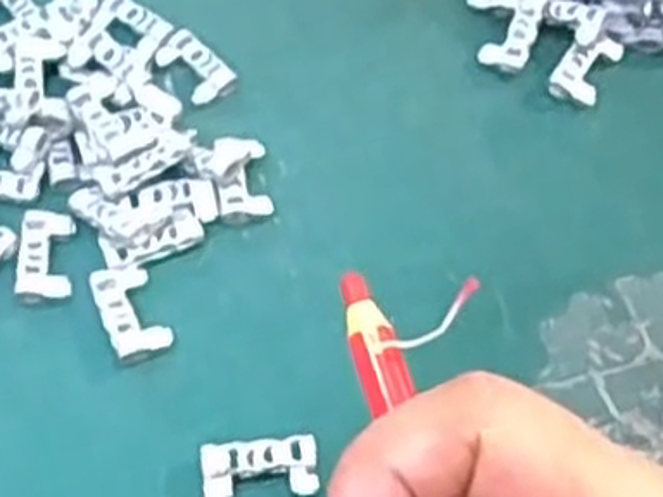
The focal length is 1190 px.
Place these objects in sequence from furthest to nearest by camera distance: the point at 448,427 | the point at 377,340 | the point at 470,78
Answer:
the point at 470,78 → the point at 377,340 → the point at 448,427

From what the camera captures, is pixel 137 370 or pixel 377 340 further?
pixel 137 370

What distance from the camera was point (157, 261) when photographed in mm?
353

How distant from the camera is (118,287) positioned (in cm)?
34.6

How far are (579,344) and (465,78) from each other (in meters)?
0.105

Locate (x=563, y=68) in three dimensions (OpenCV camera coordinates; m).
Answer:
(0.077, -0.060, 0.395)

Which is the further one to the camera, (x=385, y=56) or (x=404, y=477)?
(x=385, y=56)

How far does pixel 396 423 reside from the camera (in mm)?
198

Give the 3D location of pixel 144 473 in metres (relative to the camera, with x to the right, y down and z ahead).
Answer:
(-0.050, 0.060, 0.316)

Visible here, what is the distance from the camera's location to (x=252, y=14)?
416mm

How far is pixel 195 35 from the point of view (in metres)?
0.406

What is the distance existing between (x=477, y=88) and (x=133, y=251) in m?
0.128

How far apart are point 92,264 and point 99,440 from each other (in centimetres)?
5.7

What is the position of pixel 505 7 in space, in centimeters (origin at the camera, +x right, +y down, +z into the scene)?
(6.0, -8.3, 41.0)

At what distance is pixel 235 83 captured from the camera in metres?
0.396

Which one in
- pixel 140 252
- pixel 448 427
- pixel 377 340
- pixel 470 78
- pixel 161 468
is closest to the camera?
pixel 448 427

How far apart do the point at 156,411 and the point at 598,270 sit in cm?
13.6

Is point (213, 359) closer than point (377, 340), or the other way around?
point (377, 340)

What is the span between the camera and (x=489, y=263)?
0.359 meters

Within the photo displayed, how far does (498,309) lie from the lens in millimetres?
347

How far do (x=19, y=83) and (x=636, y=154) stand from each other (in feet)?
0.662

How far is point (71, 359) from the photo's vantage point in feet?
1.106

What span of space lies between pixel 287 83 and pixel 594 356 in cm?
13.7
